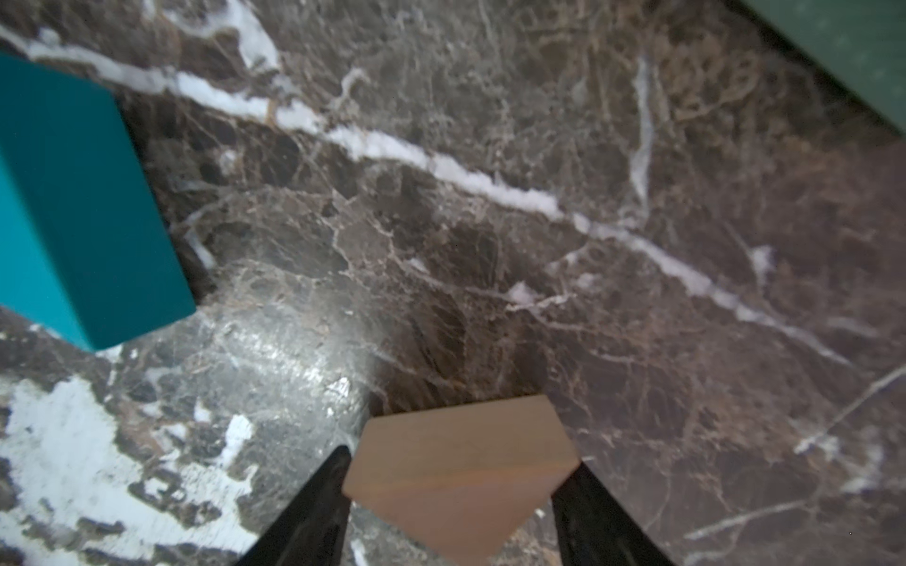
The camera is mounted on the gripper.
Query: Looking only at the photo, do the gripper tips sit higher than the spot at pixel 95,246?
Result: no
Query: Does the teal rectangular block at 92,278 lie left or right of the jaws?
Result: left
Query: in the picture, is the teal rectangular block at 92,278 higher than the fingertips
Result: yes
